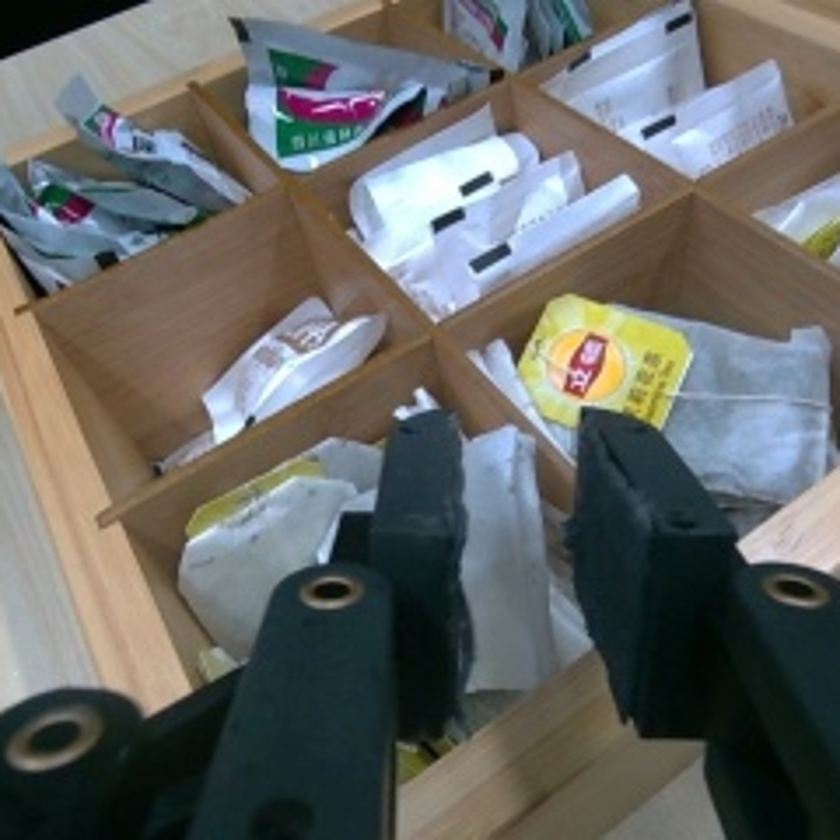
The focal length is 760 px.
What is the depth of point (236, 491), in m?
0.141
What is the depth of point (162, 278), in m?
0.186
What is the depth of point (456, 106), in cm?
20.3
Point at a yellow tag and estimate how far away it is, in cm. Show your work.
Pixel: (603, 358)
Opposite edges: (528, 346), (674, 395)
Size in the image = √((674 - 528)² + (395 - 346)²) = 154 px
Actual size ≈ 3.1 cm
Distance from the camera = focal length · actual size / size in the image = 760 · 3.1 / 154 = 15.3 cm
